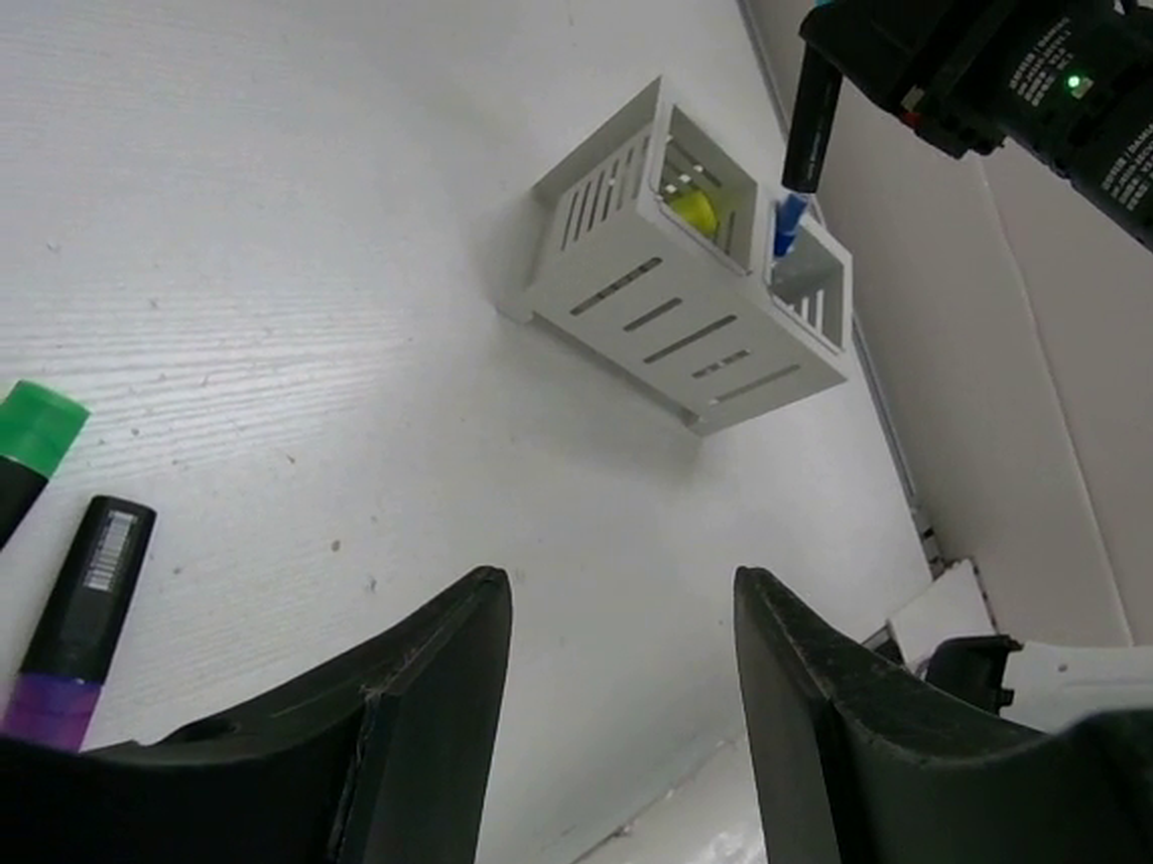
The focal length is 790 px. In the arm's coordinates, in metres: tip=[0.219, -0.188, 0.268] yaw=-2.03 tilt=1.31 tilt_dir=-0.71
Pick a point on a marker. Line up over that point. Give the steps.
Marker: at (77, 633)
Going straight down, the gripper lands at: (226, 680)
Error right in the image ≈ -0.058 m
Error up in the image ≈ 0.013 m
Image right, in the arm's axes = (cos(yaw), sin(yaw)) = (cos(-2.03), sin(-2.03)) = (-0.443, -0.896)
Image up, in the arm's axes = (-sin(yaw), cos(yaw)) = (0.896, -0.443)
Move = error right * image right + error up * image up = -0.058 * (-0.443, -0.896) + 0.013 * (0.896, -0.443) = (0.037, 0.046) m
New position = tip + move = (0.219, -0.188) + (0.037, 0.046) = (0.256, -0.142) m
Distance to move = sqrt(0.037^2 + 0.046^2) = 0.059 m
Already lined up (within 0.02 m)? 0.059 >= 0.02, so no
